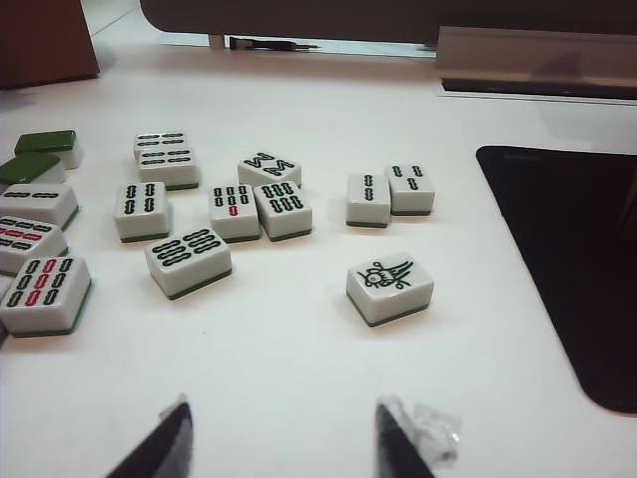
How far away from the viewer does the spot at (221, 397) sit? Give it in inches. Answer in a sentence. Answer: The spot at (221, 397) sits 9 inches from the camera.
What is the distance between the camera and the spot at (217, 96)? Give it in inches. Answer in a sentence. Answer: From the viewpoint of this photo, the spot at (217, 96) is 21 inches away.
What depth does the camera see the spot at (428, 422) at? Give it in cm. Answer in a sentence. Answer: Looking through the camera, the spot at (428, 422) is about 22 centimetres away.
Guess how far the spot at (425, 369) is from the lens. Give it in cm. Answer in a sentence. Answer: The spot at (425, 369) lies at roughly 24 centimetres from the camera.
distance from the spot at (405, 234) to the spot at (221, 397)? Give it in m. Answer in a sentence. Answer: The spot at (405, 234) and the spot at (221, 397) are 0.18 metres apart.
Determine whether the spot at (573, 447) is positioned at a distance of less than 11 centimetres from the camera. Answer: no
